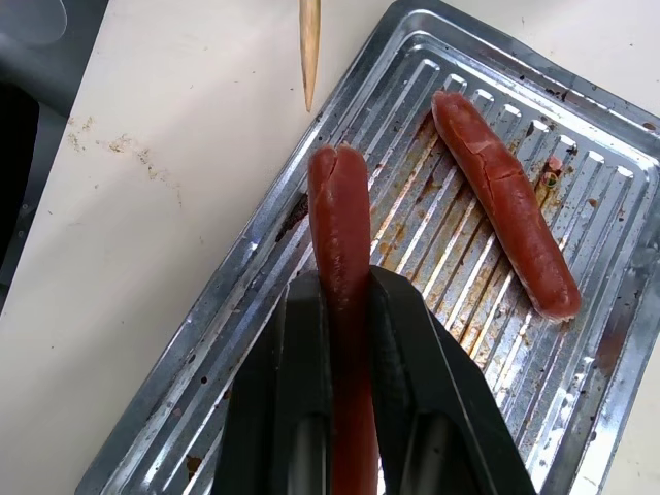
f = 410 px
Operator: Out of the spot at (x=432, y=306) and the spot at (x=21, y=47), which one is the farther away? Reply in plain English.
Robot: Of the spot at (x=432, y=306) and the spot at (x=21, y=47), the more remote from the camera is the spot at (x=21, y=47).
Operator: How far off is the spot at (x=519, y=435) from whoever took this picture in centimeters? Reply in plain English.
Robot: The depth of the spot at (x=519, y=435) is 14.3 cm.
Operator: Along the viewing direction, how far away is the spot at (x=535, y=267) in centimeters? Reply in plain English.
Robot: The camera is separated from the spot at (x=535, y=267) by 14.4 cm.
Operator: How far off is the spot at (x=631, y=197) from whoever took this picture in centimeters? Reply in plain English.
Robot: From the viewpoint of this photo, the spot at (x=631, y=197) is 16.5 cm away.
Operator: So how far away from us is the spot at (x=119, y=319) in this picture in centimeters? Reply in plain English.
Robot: The z-distance from the camera to the spot at (x=119, y=319) is 14.2 cm.
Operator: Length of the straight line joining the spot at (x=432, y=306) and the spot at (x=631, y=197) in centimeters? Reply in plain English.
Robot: The distance from the spot at (x=432, y=306) to the spot at (x=631, y=197) is 9.6 cm.
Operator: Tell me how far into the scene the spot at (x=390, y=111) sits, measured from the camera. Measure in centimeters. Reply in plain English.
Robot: From the lens, the spot at (x=390, y=111) is about 16.7 cm away.
